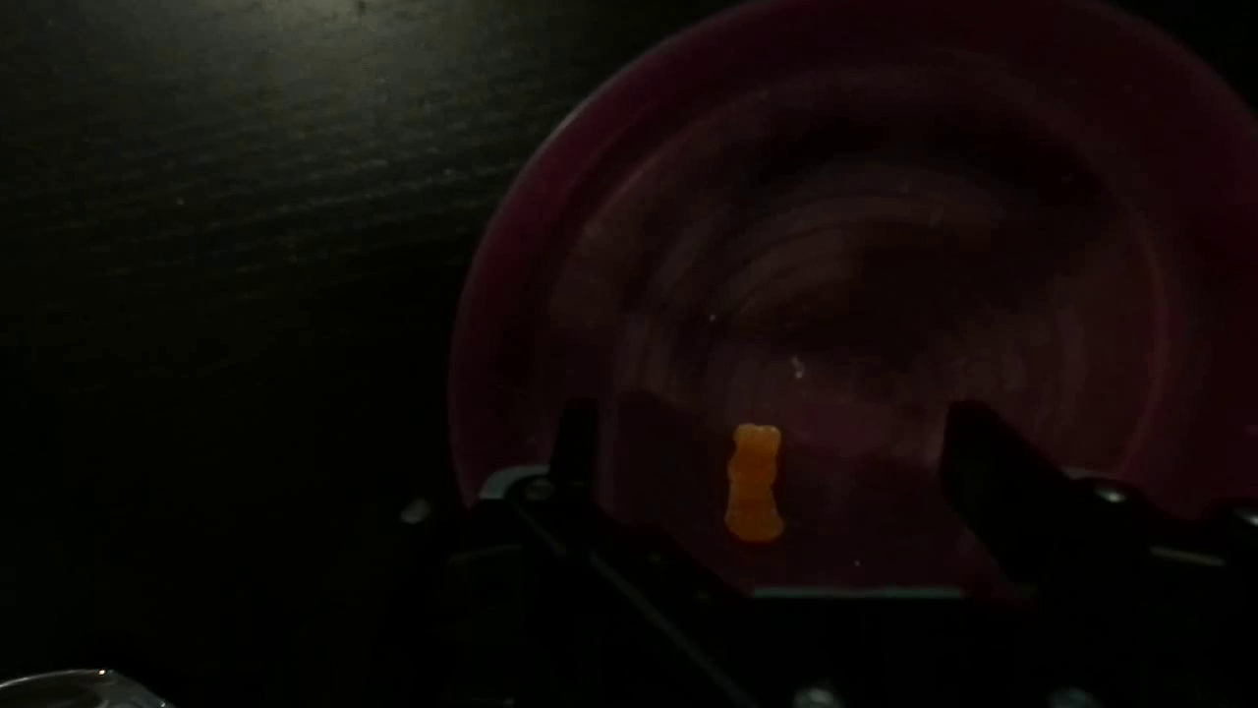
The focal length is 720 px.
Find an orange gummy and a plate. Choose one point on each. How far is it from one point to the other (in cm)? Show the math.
Orange gummy: at (756, 482), depth ≈ 18.0 cm
Plate: at (633, 202), depth ≈ 16.2 cm
Difference in the image plane ≈ 7.3 cm
Depth difference = 18.0 - 16.2 = 1.8 cm
Total distance = √(difference in the image plane² + depth difference²) = √(7.3² + 1.8²) = 7.5 cm
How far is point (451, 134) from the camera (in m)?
0.159
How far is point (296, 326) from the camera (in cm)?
17.5
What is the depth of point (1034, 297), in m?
0.167
